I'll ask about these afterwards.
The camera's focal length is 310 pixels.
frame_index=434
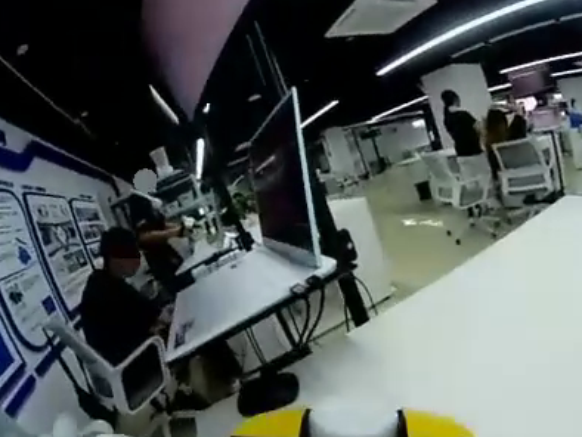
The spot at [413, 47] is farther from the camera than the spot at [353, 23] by 1.09 m.
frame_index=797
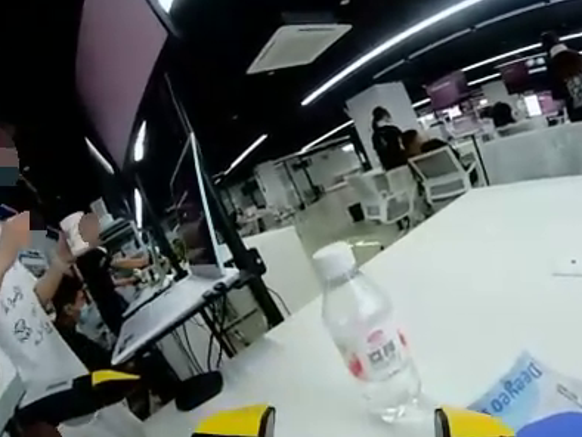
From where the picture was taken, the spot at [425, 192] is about 2.90 m away.
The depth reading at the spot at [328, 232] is 5.08 m.
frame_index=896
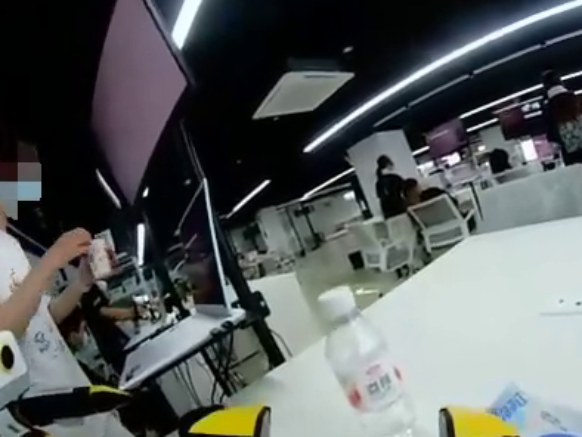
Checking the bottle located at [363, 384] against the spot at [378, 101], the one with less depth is the bottle located at [363, 384].
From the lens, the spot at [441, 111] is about 5.10 m away.
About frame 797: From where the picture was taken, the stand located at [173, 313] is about 0.47 m away.
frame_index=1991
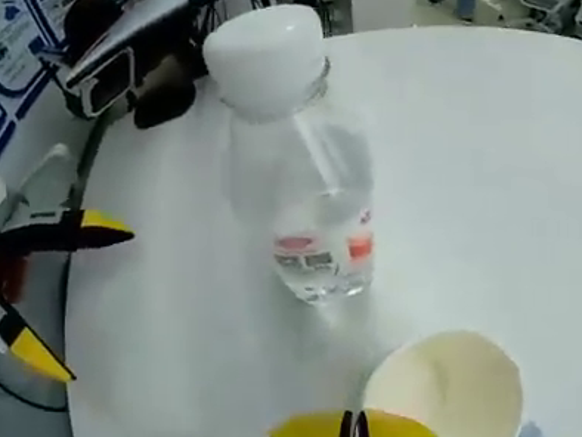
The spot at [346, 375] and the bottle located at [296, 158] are 0.15 m apart.
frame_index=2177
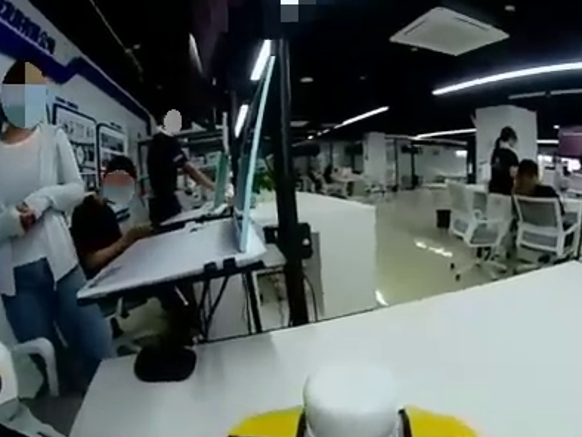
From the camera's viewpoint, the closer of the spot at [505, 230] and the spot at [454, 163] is the spot at [505, 230].
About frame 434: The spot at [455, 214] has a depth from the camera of 3.50 m.
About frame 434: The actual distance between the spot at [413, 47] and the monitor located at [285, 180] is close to 4.57 m.
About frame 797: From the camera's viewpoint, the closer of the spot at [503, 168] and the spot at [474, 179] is the spot at [503, 168].
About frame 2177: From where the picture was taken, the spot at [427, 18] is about 2.26 m away.
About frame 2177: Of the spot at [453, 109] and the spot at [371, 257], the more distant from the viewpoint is the spot at [453, 109].
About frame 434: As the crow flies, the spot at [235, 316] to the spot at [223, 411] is 0.17 m.
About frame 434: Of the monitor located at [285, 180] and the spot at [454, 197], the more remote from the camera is the spot at [454, 197].
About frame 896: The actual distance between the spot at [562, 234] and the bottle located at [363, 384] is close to 0.75 m.
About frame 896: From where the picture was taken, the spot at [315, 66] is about 2.95 m away.
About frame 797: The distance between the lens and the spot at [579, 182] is 0.58 m.
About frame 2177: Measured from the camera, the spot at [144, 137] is 5.04 m away.
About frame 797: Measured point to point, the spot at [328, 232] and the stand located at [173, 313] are 4.68 m apart.
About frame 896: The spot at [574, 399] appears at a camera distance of 0.16 m.
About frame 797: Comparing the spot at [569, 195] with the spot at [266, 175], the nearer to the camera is the spot at [569, 195].
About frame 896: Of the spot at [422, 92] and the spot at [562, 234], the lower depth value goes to the spot at [562, 234].
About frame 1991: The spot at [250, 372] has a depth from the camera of 0.19 m.
